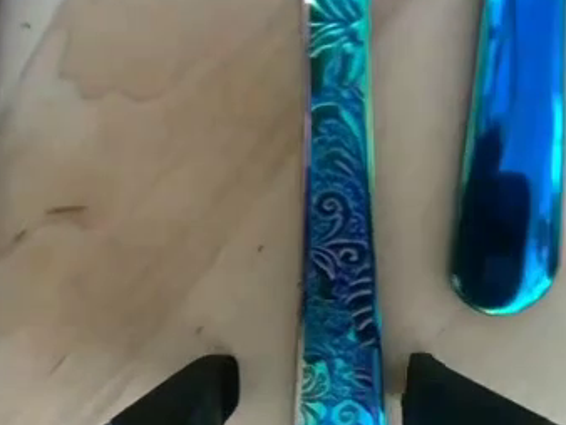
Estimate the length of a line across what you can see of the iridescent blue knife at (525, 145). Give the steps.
True size ≈ 1.6 cm
Endpoints: (465, 140), (564, 149)
Apparent size = √((564 - 465)² + (149 - 140)²) = 99 px
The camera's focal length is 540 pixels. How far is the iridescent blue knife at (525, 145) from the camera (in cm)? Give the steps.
Distance = focal length × true size / apparent size = 540 × 1.6 / 99 = 8.7 cm
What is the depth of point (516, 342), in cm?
10.4
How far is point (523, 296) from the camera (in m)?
0.094
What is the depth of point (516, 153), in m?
0.087
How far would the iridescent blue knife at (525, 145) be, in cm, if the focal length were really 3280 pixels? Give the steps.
Distance = focal length × true size / apparent size = 3280 × 1.6 / 99 = 53.0 cm
